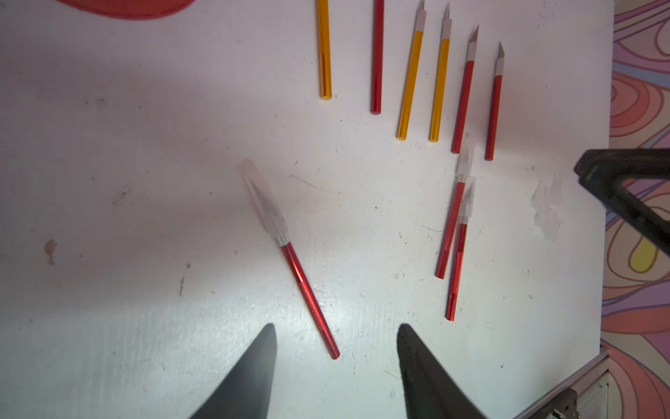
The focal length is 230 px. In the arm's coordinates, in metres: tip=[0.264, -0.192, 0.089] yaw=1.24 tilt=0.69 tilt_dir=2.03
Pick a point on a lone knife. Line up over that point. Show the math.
Lone knife: pixel (302, 288)
Spot straight below the gripper: (281, 285)
Gap right in the image ≈ 0.012 m
Gap up in the image ≈ -0.002 m
Image right, in the arm's axes = (cos(yaw), sin(yaw)) = (cos(1.24), sin(1.24)) = (0.325, 0.946)
Image up, in the arm's axes = (-sin(yaw), cos(yaw)) = (-0.946, 0.325)
Move = gap right × image right + gap up × image up = 0.012 × (0.325, 0.946) + (-0.002) × (-0.946, 0.325) = (0.006, 0.011) m
New position = tip + move = (0.264, -0.192) + (0.006, 0.011) = (0.270, -0.181) m
Distance to move = √(0.006² + 0.011²) = 0.013 m
Lined up to begin with (within 0.02 m)? 0.013 < 0.02, so yes
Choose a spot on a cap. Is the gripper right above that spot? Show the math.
Cap: pixel (266, 203)
Spot straight below the gripper: (281, 285)
Gap right in the image ≈ -0.011 m
Gap up in the image ≈ 0.052 m
Image right, in the arm's axes = (cos(yaw), sin(yaw)) = (cos(1.24), sin(1.24)) = (0.325, 0.946)
Image up, in the arm's axes = (-sin(yaw), cos(yaw)) = (-0.946, 0.325)
Move = gap right × image right + gap up × image up = -0.011 × (0.325, 0.946) + 0.052 × (-0.946, 0.325) = (-0.053, 0.006) m
New position = tip + move = (0.264, -0.192) + (-0.053, 0.006) = (0.211, -0.186) m
Distance to move = √((-0.053)² + 0.006²) = 0.053 m
Lined up (within 0.02 m)? 0.053 ≥ 0.02, so no
